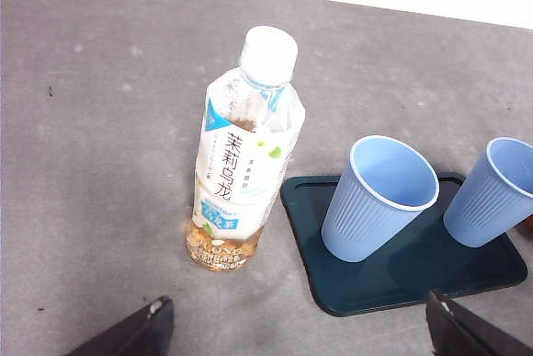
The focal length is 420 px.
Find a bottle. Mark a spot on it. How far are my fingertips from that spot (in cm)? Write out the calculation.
Where the fingertips would meet: pixel (304, 306), depth ≈ 12.3 cm
Bottle: pixel (254, 112), depth ≈ 24.3 cm
Ahead = object depth - fingertip depth = 24.3 - 12.3 = 12.0 cm
Right of the fingertips ≈ -2.8 cm
Down from the fingertips ≈ -8.4 cm
Straight-line distance = √(ahead² + right² + down²) = √(12.0² + (-2.8)² + (-8.4)²) = 14.9 cm
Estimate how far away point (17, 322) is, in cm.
30.0
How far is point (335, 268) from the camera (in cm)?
40.3
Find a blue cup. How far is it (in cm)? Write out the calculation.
Position in the image: (387, 184)
Edge pixels: (322, 231), (418, 153)
Span in the image = √((418 - 322)² + (231 - 153)²) = 124 px
Real span ≈ 11.7 cm
Distance = focal length × real span / span in the image = 420 × 11.7 / 124 = 39.6 cm
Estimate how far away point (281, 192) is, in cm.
44.3
